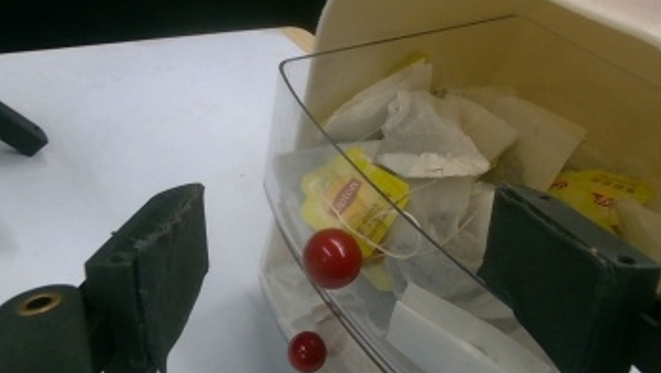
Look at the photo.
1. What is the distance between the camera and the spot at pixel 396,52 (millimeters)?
176 mm.
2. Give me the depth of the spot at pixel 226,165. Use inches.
13.0 in.
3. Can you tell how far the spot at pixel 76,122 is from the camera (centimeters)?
32.0 cm.
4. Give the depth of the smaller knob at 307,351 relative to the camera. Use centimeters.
17.8 cm.
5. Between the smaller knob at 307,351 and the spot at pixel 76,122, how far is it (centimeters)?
27.1 cm.
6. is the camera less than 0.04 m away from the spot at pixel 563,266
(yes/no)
No.
